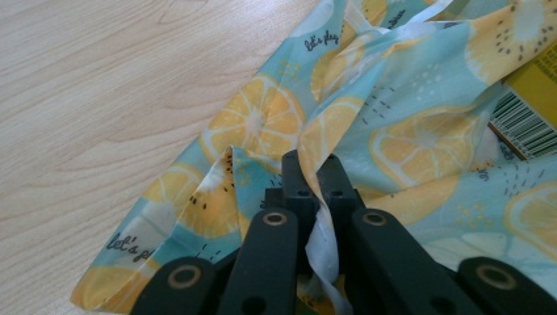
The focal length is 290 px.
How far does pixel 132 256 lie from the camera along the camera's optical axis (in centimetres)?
9.0

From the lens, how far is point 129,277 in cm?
8.8

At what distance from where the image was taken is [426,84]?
4.25 inches

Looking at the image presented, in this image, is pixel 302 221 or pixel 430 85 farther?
pixel 430 85

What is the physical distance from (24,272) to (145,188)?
0.052m

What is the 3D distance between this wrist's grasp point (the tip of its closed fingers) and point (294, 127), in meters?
0.023

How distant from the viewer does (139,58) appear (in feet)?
0.491

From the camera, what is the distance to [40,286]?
4.19 inches

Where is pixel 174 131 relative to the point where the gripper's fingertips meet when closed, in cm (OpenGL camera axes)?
(-5.9, 2.0, -2.0)

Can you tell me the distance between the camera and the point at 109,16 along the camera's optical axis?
160 mm

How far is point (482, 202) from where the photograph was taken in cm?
10.4

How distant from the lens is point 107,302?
85mm

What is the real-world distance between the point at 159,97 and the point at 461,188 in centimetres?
13.9

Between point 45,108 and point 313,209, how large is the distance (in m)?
0.140

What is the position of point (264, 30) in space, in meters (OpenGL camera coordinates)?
(-0.008, 0.072, -0.160)

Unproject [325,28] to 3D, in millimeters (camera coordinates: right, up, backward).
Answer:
(24, 66, -144)

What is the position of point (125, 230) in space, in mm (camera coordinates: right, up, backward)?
(-50, -24, -92)

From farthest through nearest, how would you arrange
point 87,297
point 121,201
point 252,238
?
1. point 121,201
2. point 87,297
3. point 252,238

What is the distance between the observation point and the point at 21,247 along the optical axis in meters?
0.112

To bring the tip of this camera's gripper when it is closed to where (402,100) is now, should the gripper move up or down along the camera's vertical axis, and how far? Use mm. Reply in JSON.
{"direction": "up", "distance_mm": 30}

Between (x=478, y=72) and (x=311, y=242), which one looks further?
(x=478, y=72)

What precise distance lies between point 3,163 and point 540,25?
8.94 inches

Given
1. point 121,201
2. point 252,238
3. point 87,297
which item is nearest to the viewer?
point 252,238

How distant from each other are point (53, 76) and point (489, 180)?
20.5cm

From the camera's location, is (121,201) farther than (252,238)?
Yes

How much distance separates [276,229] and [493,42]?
0.101 m

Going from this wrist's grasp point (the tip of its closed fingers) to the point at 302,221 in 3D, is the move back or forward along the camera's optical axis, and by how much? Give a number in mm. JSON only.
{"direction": "back", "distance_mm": 33}
